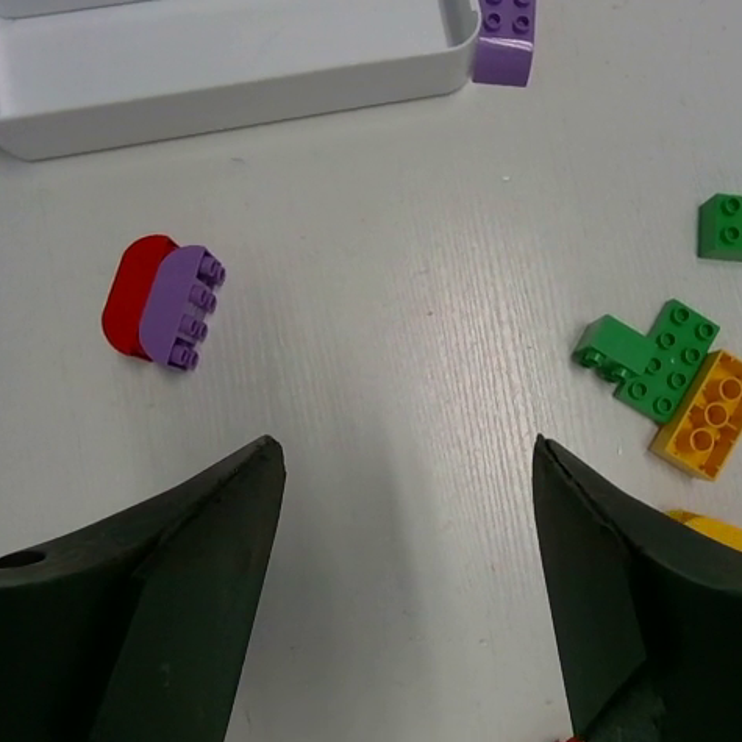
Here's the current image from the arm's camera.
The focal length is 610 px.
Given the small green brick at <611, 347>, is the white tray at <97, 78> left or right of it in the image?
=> left
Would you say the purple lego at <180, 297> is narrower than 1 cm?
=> No
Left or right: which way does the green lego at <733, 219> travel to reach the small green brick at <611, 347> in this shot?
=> left
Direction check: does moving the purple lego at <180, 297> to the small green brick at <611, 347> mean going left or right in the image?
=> right
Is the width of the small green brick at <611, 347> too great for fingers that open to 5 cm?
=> No
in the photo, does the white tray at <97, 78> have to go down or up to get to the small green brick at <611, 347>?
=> down
